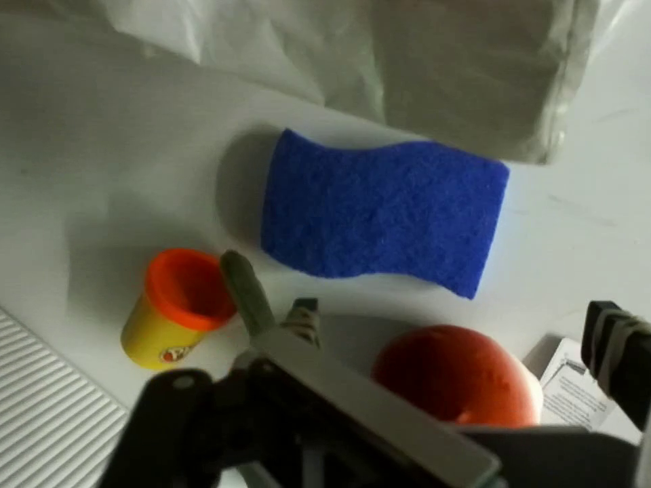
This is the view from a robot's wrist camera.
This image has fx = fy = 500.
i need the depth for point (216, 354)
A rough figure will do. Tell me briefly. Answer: Depth: 31 cm.
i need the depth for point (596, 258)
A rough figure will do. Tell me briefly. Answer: Depth: 23 cm.
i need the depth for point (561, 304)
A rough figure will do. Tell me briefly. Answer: Depth: 24 cm.
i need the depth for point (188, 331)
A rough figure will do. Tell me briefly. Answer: Depth: 25 cm.
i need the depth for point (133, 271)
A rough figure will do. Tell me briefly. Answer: Depth: 31 cm.
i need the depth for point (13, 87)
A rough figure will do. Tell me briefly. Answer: Depth: 31 cm.
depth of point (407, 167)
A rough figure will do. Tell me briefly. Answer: Approximately 22 cm.
